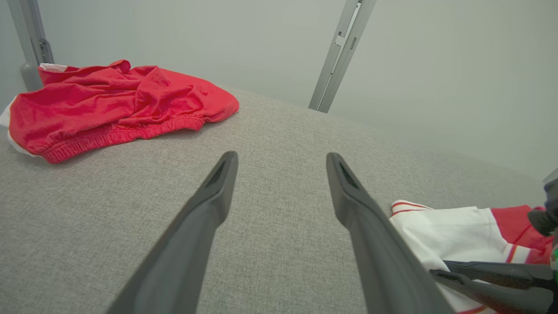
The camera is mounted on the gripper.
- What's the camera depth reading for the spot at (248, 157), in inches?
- 11 inches
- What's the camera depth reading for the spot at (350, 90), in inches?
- 29 inches
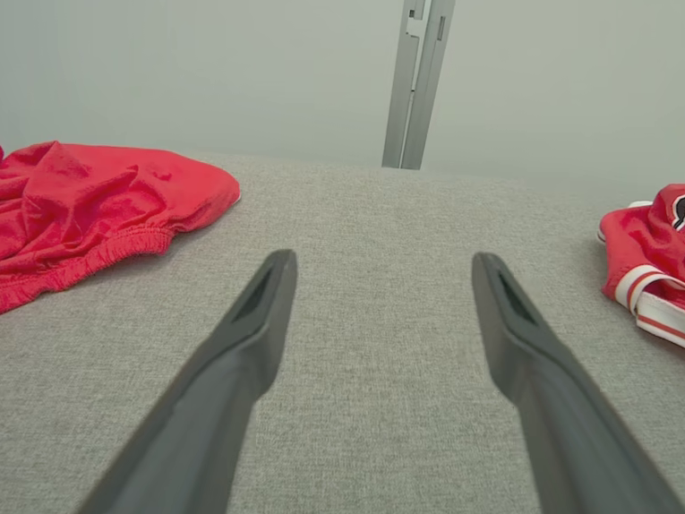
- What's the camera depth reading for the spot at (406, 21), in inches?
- 26 inches
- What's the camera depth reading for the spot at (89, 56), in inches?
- 28 inches
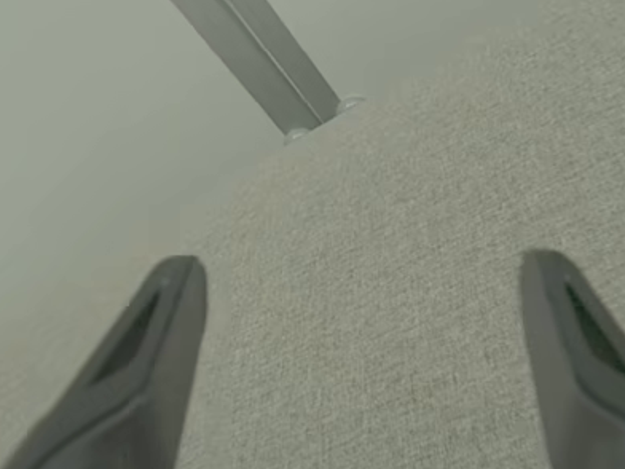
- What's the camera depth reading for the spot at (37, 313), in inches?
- 20 inches
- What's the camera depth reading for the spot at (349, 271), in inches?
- 13 inches
